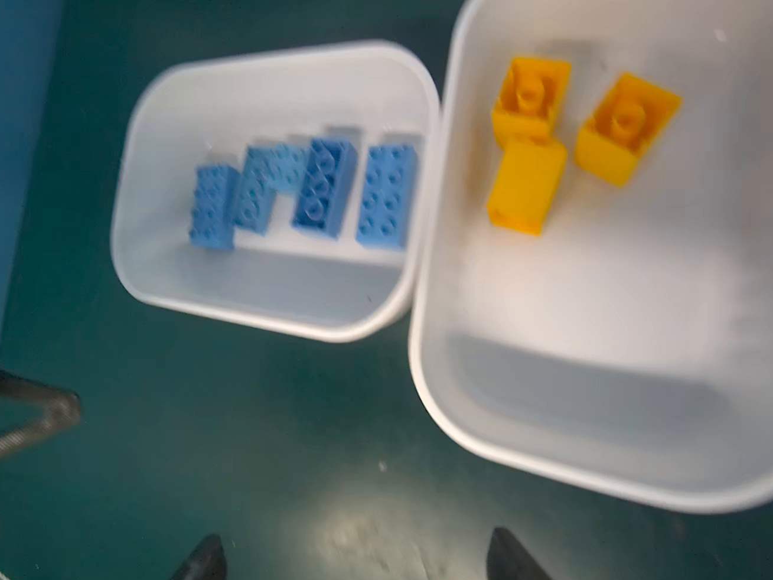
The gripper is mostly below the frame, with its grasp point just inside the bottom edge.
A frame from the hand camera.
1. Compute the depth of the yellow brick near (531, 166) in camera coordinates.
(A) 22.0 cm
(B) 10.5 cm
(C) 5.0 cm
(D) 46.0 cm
A
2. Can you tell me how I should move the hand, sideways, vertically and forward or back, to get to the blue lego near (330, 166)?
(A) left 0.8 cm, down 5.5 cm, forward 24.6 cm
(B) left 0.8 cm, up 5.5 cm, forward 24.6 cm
B
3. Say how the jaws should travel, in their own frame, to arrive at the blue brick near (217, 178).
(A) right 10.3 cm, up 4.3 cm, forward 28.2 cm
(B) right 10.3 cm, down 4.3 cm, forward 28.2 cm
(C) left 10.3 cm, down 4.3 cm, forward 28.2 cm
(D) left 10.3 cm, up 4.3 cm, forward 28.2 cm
D
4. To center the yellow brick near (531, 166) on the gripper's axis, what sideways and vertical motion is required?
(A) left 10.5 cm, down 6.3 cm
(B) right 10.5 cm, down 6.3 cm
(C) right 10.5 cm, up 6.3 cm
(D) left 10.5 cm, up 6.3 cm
C
